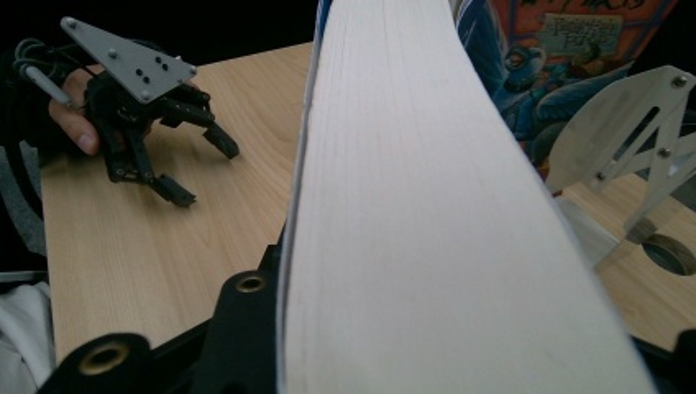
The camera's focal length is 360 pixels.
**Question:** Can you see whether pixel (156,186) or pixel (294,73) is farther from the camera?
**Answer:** Pixel (294,73) is further.

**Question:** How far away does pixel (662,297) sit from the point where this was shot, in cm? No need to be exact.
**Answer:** That's 32 cm.

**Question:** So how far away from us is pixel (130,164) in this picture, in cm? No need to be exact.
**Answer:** 32 cm.

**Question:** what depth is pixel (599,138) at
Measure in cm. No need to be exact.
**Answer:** About 35 cm.

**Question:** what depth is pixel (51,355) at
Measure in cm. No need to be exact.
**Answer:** Approximately 29 cm.

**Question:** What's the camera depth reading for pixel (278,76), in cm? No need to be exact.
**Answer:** Estimated at 52 cm.

